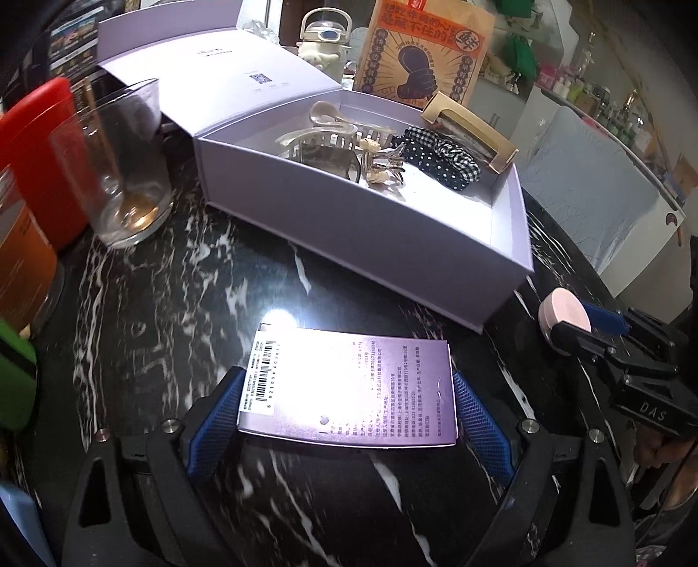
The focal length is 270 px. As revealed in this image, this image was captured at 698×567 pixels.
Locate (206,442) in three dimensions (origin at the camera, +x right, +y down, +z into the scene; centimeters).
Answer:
(-4.5, 4.7, 6.7)

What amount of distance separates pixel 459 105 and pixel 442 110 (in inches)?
0.76

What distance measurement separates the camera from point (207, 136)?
0.474ft

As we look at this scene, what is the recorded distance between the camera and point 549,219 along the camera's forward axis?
281 mm

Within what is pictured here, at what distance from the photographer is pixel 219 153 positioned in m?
0.14

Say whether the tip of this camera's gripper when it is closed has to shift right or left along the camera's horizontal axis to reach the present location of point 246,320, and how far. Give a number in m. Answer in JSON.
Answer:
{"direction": "left", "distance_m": 0.054}

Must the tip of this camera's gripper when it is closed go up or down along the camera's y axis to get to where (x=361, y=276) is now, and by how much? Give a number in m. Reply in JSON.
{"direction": "up", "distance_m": 0.046}

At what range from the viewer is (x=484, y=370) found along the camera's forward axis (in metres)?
0.14

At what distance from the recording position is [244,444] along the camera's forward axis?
0.329 ft

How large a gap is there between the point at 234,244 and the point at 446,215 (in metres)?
0.17

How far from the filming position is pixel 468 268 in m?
0.13

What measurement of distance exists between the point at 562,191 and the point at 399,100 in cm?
65.7

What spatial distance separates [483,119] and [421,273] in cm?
235.9

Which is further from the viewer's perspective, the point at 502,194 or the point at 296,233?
the point at 502,194

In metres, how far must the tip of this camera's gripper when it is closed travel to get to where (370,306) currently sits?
0.04

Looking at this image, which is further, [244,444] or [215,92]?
[215,92]

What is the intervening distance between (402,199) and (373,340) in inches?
5.85

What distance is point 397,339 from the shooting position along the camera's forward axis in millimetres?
114

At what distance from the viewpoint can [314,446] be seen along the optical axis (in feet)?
0.35

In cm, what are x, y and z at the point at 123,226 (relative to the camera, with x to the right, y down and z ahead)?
(-15.5, -4.7, 13.2)

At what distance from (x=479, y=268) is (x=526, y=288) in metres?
0.10

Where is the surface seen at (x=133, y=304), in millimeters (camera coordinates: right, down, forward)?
(-133, 6, 127)

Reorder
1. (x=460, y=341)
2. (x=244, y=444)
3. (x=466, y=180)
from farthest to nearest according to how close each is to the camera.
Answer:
(x=466, y=180) > (x=460, y=341) > (x=244, y=444)

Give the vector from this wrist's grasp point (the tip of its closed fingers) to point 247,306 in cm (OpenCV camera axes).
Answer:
(-5.5, -2.8, 1.0)

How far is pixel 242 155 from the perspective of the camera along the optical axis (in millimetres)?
136

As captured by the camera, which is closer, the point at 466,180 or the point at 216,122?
the point at 216,122

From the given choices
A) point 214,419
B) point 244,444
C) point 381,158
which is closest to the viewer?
point 214,419
